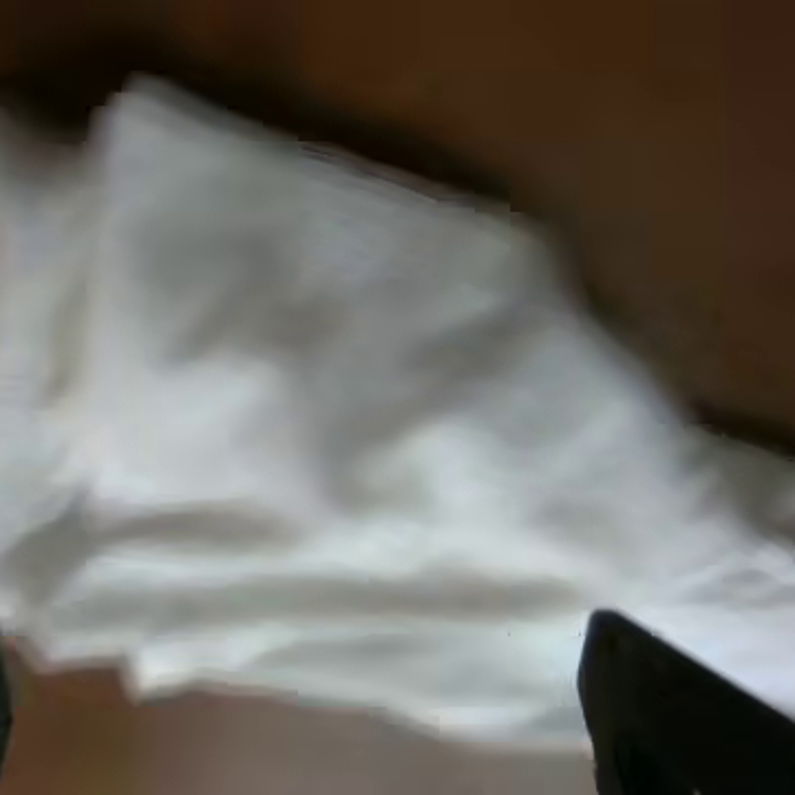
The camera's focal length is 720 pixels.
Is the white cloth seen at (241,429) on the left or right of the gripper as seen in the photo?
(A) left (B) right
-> (A) left
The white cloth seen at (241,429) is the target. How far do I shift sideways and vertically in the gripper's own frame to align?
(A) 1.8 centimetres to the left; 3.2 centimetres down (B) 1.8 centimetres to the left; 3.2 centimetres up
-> (A) 1.8 centimetres to the left; 3.2 centimetres down
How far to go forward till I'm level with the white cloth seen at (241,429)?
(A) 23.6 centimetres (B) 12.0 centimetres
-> (B) 12.0 centimetres
